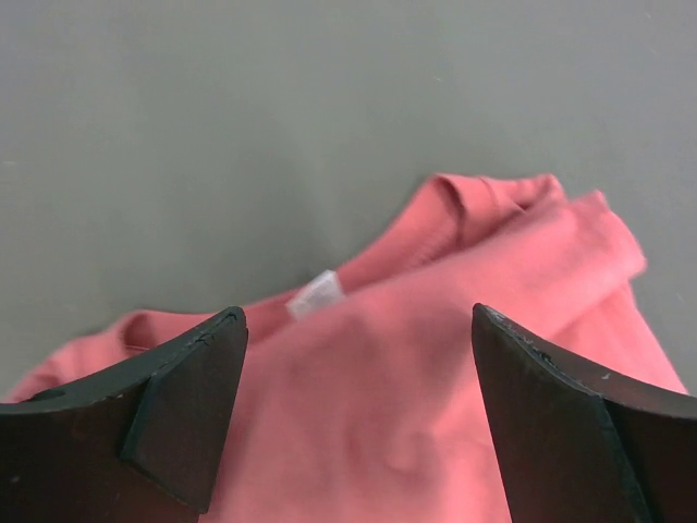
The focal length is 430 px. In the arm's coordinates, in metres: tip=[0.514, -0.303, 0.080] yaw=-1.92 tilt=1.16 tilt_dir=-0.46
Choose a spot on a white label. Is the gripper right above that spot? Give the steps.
White label: at (322, 291)
Going straight down, the gripper lands at: (349, 321)
Error right in the image ≈ -0.007 m
Error up in the image ≈ 0.016 m
Image right, in the arm's axes = (cos(yaw), sin(yaw)) = (cos(-1.92), sin(-1.92)) = (-0.342, -0.940)
Image up, in the arm's axes = (-sin(yaw), cos(yaw)) = (0.940, -0.342)
Move = error right × image right + error up × image up = -0.007 × (-0.342, -0.940) + 0.016 × (0.940, -0.342) = (0.017, 0.001) m
Target = tip + move = (0.514, -0.303) + (0.017, 0.001) = (0.531, -0.302) m
Distance to move = √(0.017² + 0.001²) = 0.017 m
Lined up (within 0.02 m)? 0.017 < 0.02, so yes
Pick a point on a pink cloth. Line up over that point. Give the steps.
Pink cloth: at (359, 425)
Going straight down, the gripper lands at: (349, 321)
Error right in the image ≈ 0.004 m
Error up in the image ≈ -0.038 m
Image right, in the arm's axes = (cos(yaw), sin(yaw)) = (cos(-1.92), sin(-1.92)) = (-0.342, -0.940)
Image up, in the arm's axes = (-sin(yaw), cos(yaw)) = (0.940, -0.342)
Move = error right × image right + error up × image up = 0.004 × (-0.342, -0.940) + (-0.038) × (0.940, -0.342) = (-0.037, 0.009) m
Target = tip + move = (0.514, -0.303) + (-0.037, 0.009) = (0.477, -0.294) m
Distance to move = √((-0.037)² + 0.009²) = 0.038 m
Lined up to begin with (within 0.02 m)? 0.038 ≥ 0.02, so no
